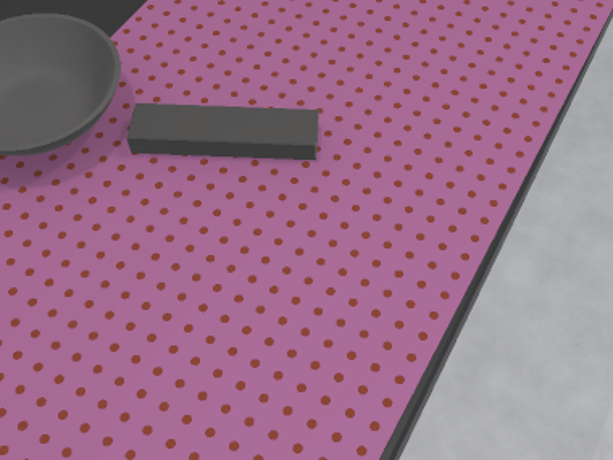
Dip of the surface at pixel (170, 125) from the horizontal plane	0°
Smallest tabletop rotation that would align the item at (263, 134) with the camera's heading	83°
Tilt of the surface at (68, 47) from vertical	38°
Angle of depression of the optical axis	57°
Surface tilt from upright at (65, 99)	90°
